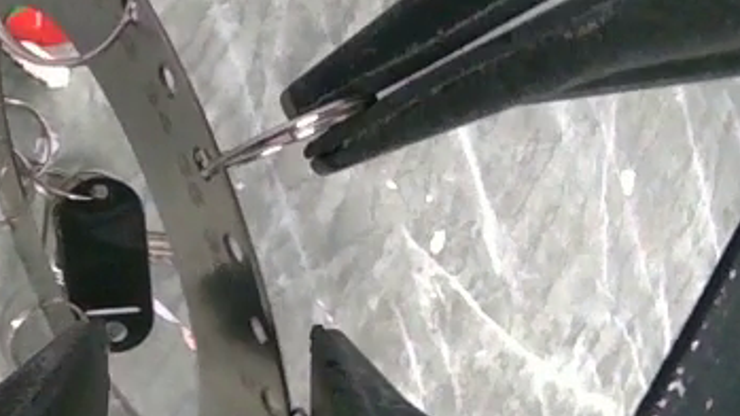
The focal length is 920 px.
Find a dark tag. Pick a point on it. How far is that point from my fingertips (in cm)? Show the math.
Where the fingertips would meet: pixel (208, 342), depth ~ 14.9 cm
Dark tag: pixel (102, 253), depth ~ 23.8 cm
Ahead = object depth - fingertip depth = 23.8 - 14.9 = 8.9 cm
Right of the fingertips ~ -3.1 cm
Down from the fingertips ~ -1.3 cm
Distance = sqrt(ahead**2 + right**2 + down**2) = sqrt(8.9**2 + (-3.1)**2 + (-1.3)**2) = 9.5 cm
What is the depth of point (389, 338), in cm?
30.6
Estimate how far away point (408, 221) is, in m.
0.308
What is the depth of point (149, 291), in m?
0.244
